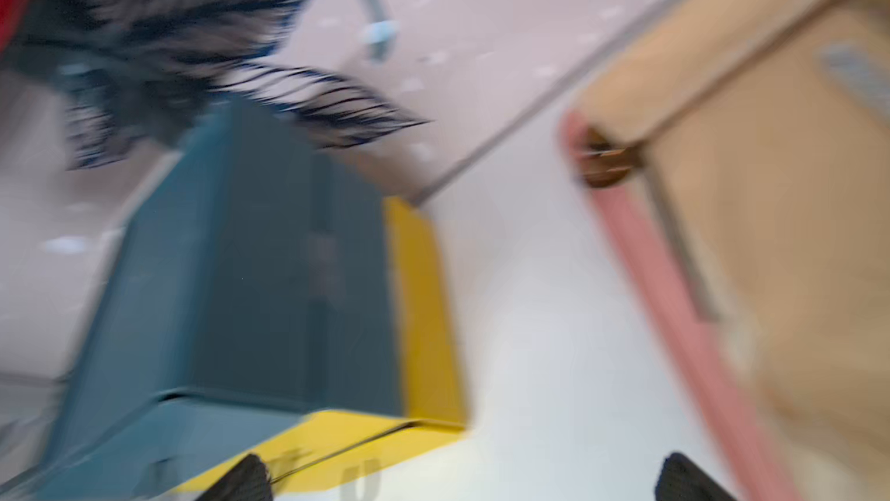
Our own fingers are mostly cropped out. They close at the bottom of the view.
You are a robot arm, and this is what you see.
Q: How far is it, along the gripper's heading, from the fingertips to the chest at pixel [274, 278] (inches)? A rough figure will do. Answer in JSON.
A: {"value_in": 5}
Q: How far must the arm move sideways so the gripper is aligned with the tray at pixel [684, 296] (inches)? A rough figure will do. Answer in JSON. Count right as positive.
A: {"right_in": 6}
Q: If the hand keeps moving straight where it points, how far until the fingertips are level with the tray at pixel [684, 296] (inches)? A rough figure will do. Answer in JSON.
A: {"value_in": 6}
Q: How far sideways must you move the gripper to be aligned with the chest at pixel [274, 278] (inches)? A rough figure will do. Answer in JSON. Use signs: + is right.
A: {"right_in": -4}
